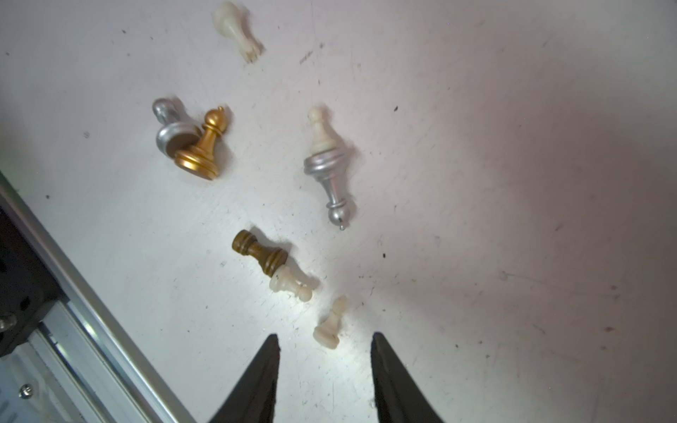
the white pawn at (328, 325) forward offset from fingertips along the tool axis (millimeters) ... 37
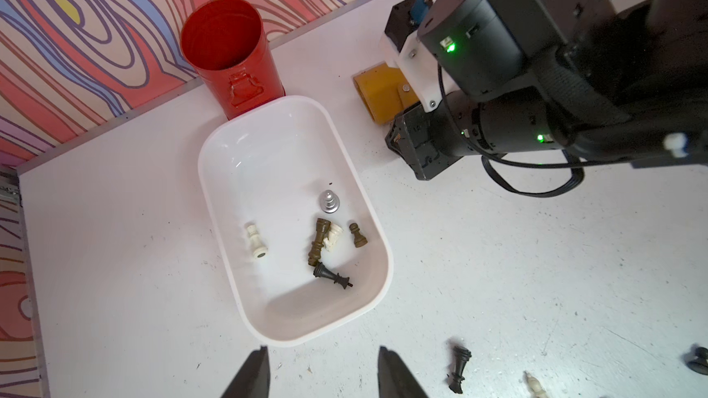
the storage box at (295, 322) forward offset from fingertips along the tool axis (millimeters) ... 168
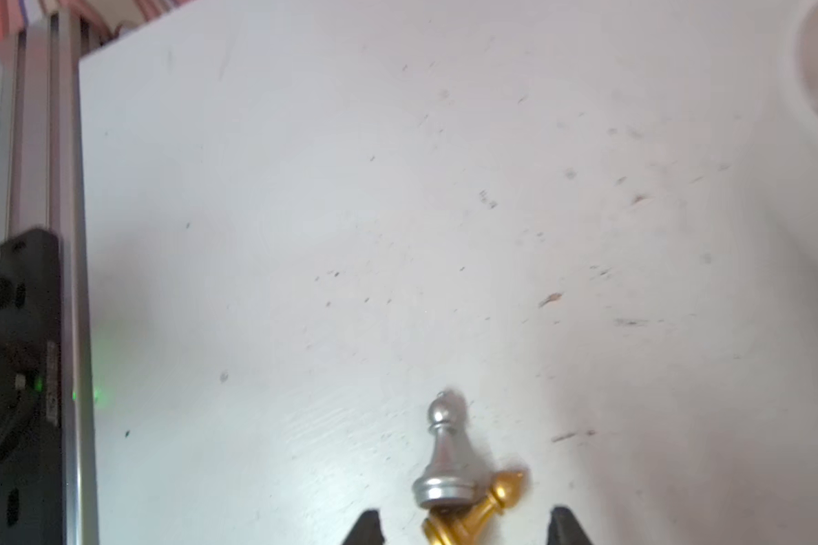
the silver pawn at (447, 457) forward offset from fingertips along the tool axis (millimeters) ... 78
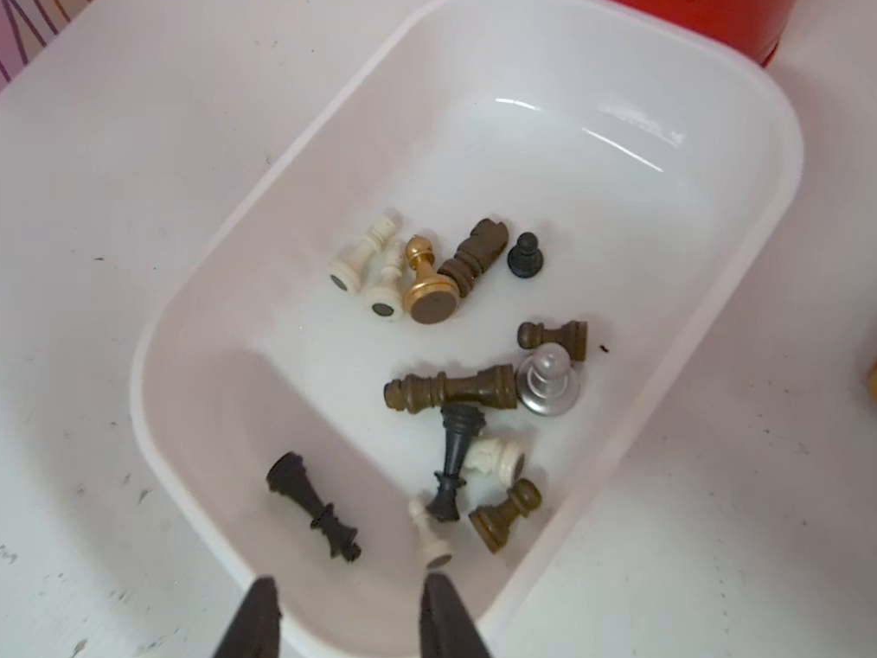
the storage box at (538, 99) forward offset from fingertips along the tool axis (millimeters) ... 243
